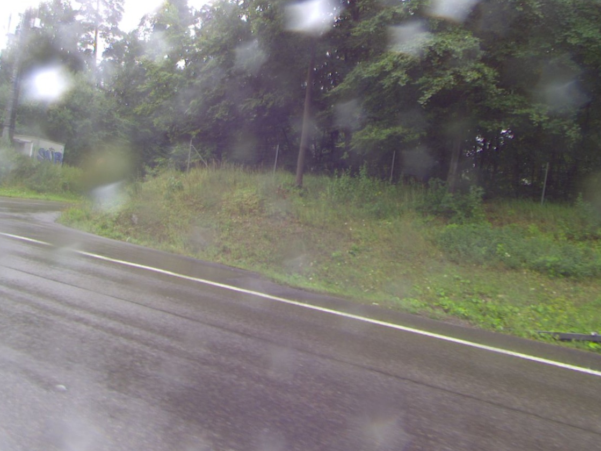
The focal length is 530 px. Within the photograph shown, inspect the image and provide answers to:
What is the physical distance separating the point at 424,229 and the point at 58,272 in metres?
10.0

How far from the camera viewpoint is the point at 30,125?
154 feet

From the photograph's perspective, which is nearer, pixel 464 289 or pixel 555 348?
pixel 555 348

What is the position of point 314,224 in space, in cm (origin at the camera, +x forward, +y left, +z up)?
(1588, -38, 2)

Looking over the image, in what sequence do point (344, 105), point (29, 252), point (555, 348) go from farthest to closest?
point (344, 105) > point (29, 252) > point (555, 348)

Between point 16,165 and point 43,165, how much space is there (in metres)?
1.83

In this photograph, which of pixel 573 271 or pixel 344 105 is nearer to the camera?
pixel 573 271

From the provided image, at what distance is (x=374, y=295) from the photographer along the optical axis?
11.7 meters

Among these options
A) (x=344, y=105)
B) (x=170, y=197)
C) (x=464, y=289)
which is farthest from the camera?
(x=344, y=105)

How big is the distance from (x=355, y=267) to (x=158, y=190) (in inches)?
390

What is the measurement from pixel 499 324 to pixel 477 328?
0.65 metres

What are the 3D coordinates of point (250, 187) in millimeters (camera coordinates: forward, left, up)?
(19421, 1860, 1362)

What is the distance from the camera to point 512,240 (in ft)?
47.3

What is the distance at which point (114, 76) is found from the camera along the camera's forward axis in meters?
59.0

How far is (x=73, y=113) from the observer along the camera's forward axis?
47613 millimetres

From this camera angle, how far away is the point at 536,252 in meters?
13.9

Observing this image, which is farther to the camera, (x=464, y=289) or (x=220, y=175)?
(x=220, y=175)

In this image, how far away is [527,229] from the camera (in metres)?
15.6

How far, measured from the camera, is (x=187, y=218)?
17.2 m

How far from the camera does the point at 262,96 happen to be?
2239cm

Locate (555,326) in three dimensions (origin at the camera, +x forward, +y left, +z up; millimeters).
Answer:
(10728, -4809, -1840)

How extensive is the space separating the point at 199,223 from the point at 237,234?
5.29 feet

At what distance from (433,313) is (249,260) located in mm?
5324
